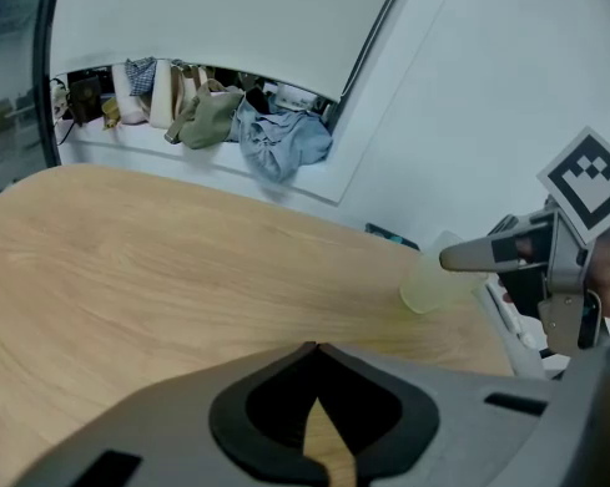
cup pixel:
(427,288)
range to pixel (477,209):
69 cm.
